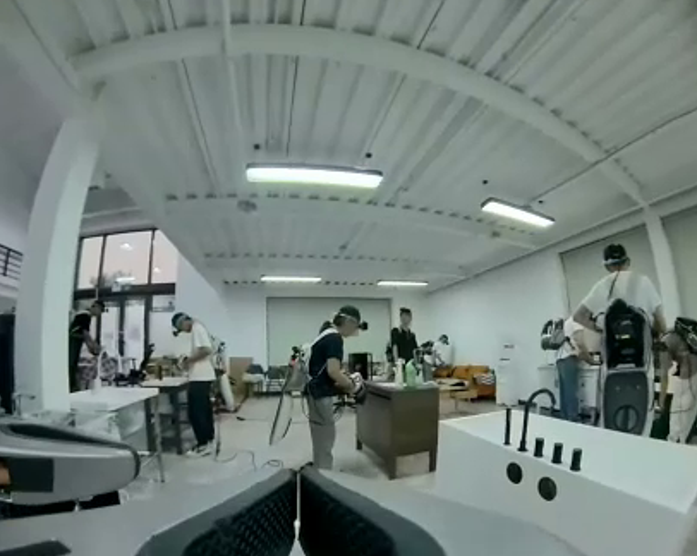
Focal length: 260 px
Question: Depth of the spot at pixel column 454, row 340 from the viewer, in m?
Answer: 5.827 m, roughly.

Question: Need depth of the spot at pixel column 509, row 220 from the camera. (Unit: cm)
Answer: Estimated at 387.1 cm.

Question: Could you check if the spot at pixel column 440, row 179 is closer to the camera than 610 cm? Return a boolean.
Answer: True

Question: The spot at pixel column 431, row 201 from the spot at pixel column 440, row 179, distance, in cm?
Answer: I'd say 46.7 cm.

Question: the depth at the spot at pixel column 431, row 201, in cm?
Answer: Its depth is about 347.0 cm.

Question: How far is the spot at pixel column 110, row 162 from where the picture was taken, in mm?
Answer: I'd say 1687 mm.

